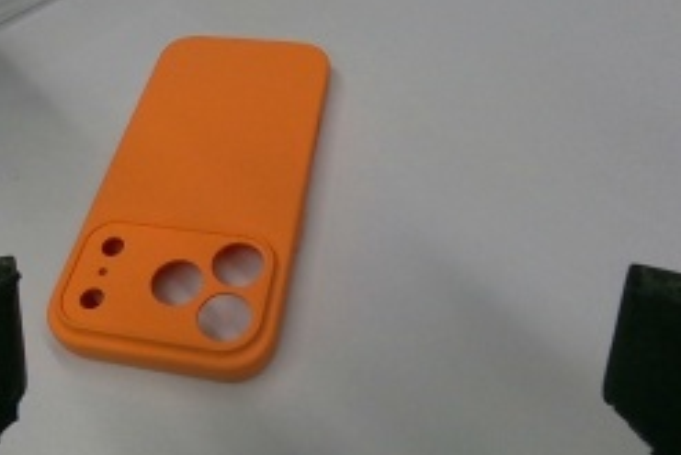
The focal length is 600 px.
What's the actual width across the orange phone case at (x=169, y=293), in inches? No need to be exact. 3 in
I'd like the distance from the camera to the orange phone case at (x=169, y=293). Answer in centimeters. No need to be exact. 19 cm
